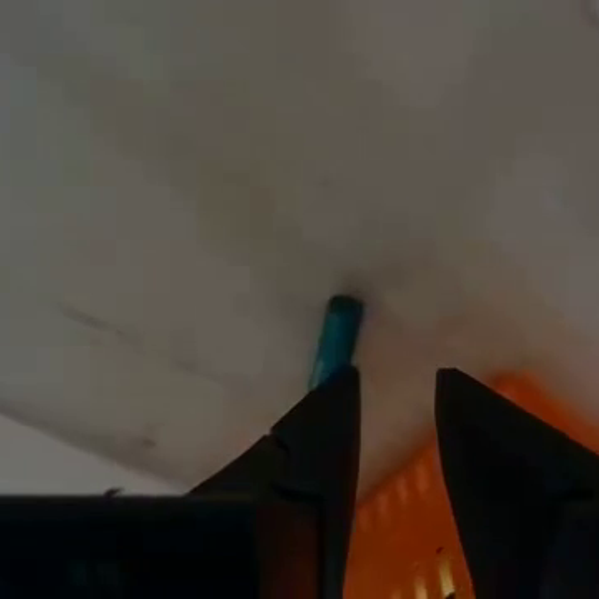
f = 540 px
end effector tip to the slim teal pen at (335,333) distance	2 centimeters
